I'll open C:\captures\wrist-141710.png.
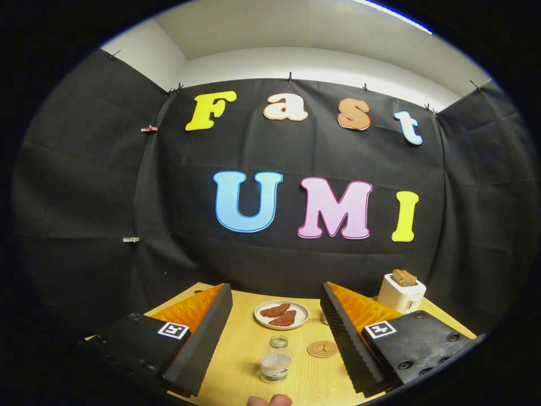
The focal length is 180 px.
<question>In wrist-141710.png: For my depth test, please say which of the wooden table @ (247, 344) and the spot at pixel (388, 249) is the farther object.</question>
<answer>spot at pixel (388, 249)</answer>
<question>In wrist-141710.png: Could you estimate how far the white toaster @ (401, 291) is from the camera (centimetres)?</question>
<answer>44.4</answer>
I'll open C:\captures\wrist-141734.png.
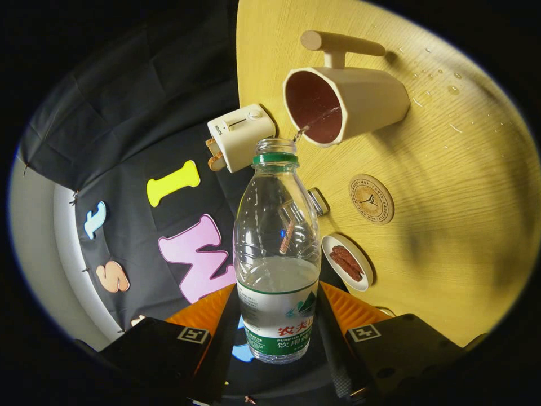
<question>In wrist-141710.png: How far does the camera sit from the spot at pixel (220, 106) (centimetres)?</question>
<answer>88.4</answer>
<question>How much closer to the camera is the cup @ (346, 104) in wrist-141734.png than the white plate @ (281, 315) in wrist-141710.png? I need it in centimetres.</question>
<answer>46.5</answer>
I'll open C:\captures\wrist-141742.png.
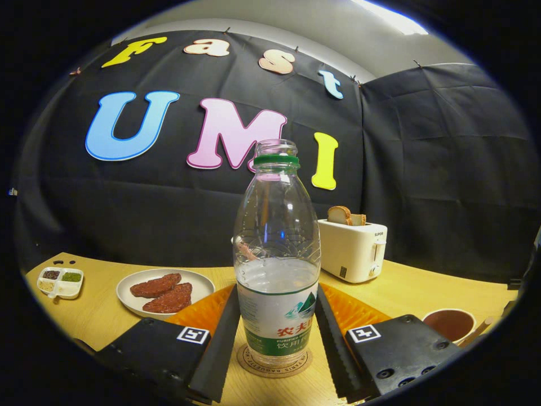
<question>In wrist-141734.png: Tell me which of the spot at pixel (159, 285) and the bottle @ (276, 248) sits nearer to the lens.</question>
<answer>bottle @ (276, 248)</answer>
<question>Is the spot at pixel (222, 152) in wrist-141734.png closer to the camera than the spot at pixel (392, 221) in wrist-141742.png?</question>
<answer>yes</answer>
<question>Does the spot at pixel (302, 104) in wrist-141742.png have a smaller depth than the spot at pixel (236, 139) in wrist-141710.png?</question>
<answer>yes</answer>
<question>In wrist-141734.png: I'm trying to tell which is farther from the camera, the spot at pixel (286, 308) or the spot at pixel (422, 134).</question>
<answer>spot at pixel (422, 134)</answer>
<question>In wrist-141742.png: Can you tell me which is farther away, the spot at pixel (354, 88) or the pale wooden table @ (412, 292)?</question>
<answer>spot at pixel (354, 88)</answer>
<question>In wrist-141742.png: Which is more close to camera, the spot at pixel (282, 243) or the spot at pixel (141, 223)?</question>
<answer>spot at pixel (282, 243)</answer>
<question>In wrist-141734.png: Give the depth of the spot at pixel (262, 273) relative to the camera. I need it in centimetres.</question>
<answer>9.9</answer>
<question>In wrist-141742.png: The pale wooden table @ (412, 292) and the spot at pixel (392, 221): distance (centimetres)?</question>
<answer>61.8</answer>
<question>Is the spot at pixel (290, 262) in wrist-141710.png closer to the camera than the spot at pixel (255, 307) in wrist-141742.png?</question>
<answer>no</answer>
